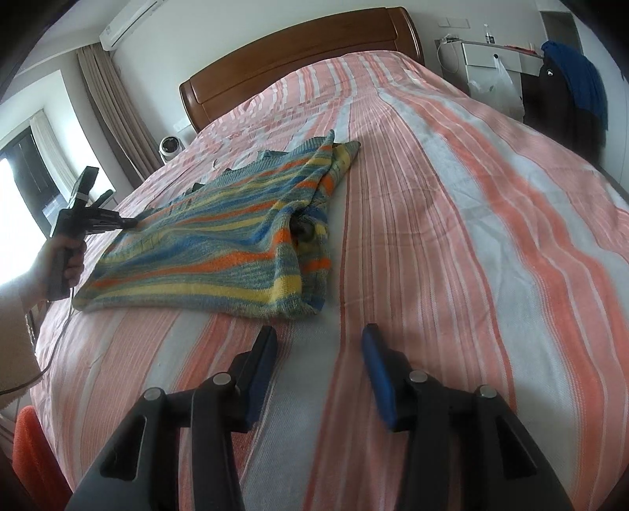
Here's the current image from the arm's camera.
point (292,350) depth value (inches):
4.0
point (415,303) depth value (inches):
4.0
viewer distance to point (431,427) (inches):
1.9
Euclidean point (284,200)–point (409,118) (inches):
9.3
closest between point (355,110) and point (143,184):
point (355,110)
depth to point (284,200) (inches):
7.1
